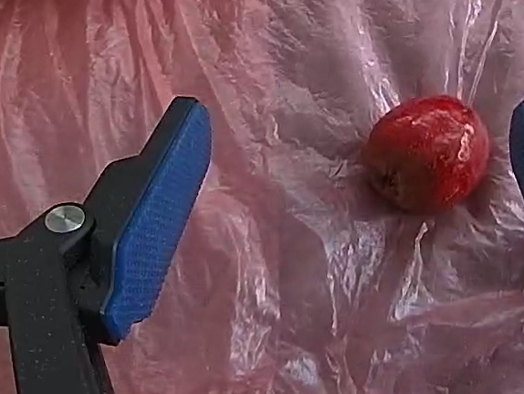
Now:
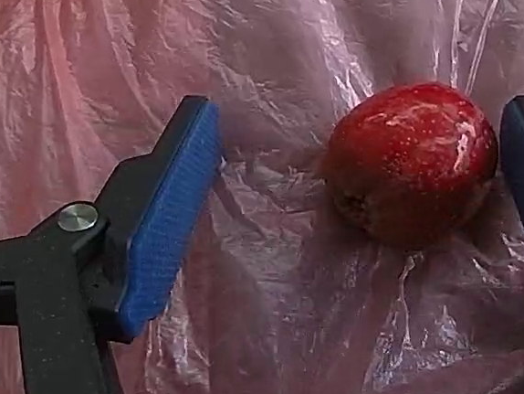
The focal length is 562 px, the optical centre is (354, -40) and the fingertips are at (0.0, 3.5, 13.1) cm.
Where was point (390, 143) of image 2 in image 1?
[414, 137]
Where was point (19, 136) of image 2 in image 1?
[125, 134]
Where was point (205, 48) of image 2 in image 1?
[272, 67]
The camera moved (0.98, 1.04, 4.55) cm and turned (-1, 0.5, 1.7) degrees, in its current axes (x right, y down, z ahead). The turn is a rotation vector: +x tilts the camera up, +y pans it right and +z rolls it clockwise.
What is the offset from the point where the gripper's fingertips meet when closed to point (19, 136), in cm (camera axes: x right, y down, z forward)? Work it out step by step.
Same point in image 1: (125, 134)
Lens distortion: too large to triangulate
Estimated depth: about 11.5 cm
Right of the camera: about -8.2 cm
Down from the camera: about 4.3 cm
From the fingertips = (right, down, depth) - fingertips = (-8.2, 4.3, 11.5) - (0.0, 3.5, 13.1) = (-8.2, 0.8, -1.6) cm
Between the fingers? no
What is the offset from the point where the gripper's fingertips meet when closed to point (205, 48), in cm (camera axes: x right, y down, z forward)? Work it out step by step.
Same point in image 1: (272, 67)
Lens distortion: small
Corrected for the turn = (272, 67) rotated by (1, -0.5, -1.7) degrees = (270, 59)
Shift in x = 270 - 205 = 65 px
Pixels from centre = 270 - 354 = -84 px
Depth = (focal length * move right - pixels from centre * move ahead) / shift = (562 * 0.98 - (-84) * 4.55) / 65 = (550.76 - (-382.2)) / 65 = 932.96 / 65 = 14.4 cm
Right of the camera = (x - centre x) * depth / focal length = (205 - 354) * 14.4 / 562 = -3.8 cm
Down from the camera = (y - centre y) * depth / focal length = (48 - (-40)) * 14.4 / 562 = 2.3 cm
From the fingertips = (right, down, depth) - fingertips = (-3.8, 2.3, 14.4) - (0.0, 3.5, 13.1) = (-3.8, -1.2, 1.3) cm
Between the fingers? no
